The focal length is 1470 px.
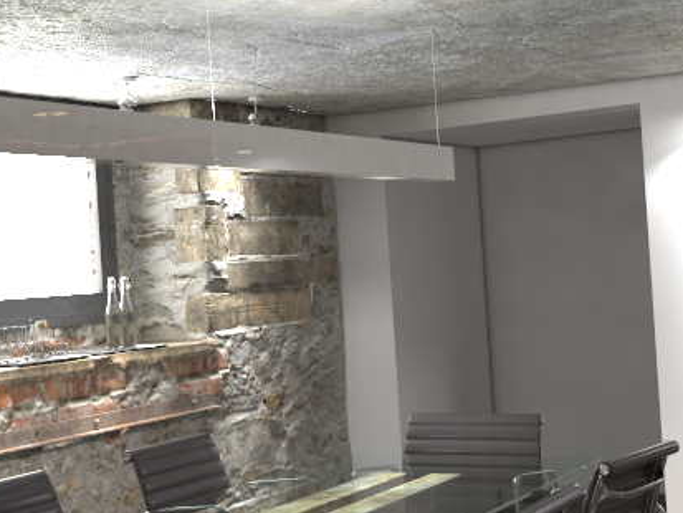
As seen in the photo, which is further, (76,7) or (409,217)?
(409,217)

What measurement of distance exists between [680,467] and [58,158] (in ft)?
15.3

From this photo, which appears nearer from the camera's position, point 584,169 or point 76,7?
point 76,7

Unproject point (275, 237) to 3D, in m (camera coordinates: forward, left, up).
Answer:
(7.08, 0.32, 0.09)

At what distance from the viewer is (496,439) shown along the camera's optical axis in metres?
5.04

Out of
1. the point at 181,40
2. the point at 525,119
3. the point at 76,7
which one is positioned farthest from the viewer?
the point at 525,119

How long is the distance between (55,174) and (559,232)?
348 cm

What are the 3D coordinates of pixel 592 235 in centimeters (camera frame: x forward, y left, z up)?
(854, -140, 12)

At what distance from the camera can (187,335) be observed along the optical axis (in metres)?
6.52

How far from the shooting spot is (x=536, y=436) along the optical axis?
498cm

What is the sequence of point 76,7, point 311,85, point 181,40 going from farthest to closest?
point 311,85 > point 181,40 > point 76,7

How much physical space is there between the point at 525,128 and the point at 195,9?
380 cm

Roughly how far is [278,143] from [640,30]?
2.11 m

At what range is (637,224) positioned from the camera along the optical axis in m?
8.44

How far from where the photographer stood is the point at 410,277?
7.82m

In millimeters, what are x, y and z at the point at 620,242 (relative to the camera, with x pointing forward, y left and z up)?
(8478, -1540, 79)

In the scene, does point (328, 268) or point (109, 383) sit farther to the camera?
point (328, 268)

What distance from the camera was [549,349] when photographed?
8.66m

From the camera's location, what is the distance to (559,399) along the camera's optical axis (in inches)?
340

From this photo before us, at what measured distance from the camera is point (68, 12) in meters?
4.20

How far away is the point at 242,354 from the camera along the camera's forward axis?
6708mm

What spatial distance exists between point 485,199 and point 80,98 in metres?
3.27

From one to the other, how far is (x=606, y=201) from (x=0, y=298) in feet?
13.0
